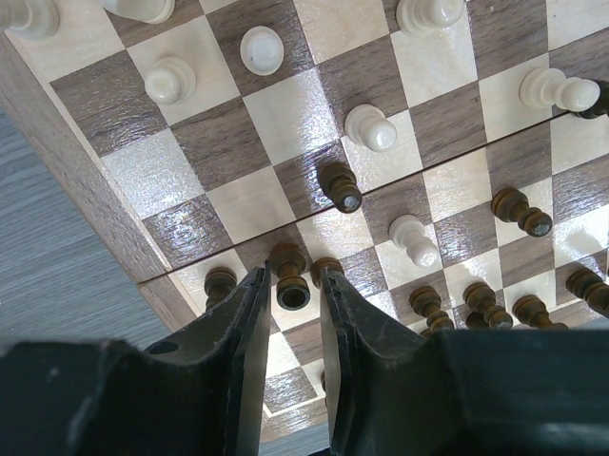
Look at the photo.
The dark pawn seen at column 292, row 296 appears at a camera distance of 15.1 cm.
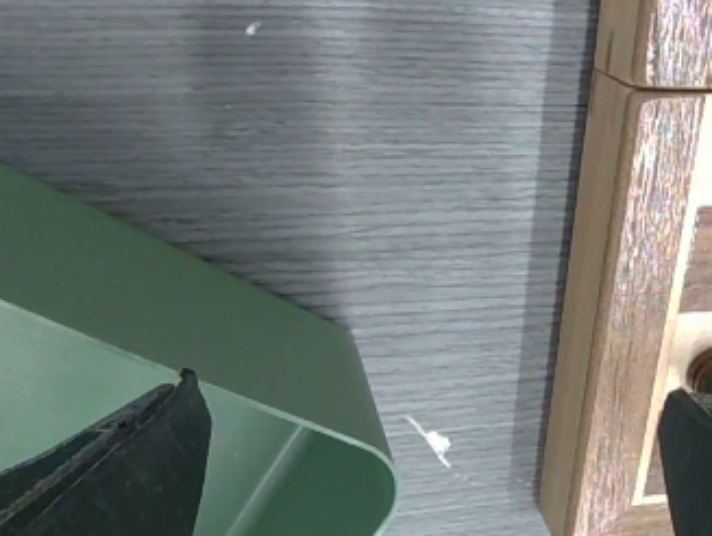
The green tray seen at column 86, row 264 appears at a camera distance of 17.9 cm.
